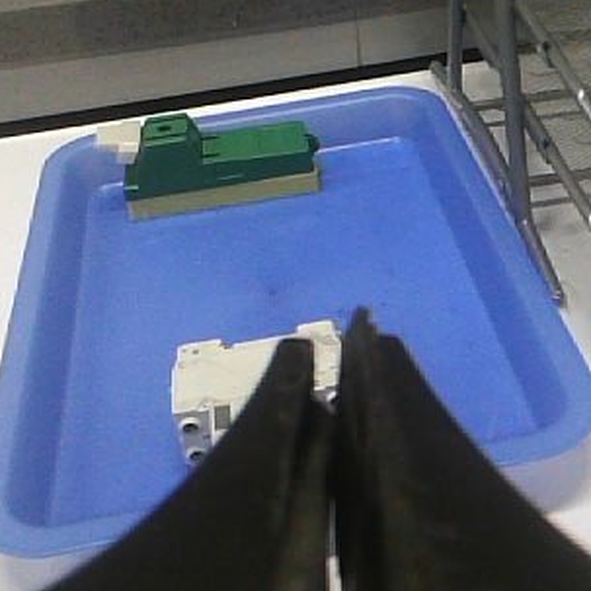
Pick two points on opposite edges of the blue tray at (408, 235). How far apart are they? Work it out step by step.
Real size ≈ 25.8 cm
Edges: (3, 358), (528, 255)
Size in the image = √((528 - 3)² + (358 - 255)²) = 535 px
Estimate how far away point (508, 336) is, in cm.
45.9
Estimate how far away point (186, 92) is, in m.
0.72
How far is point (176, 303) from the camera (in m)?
0.52
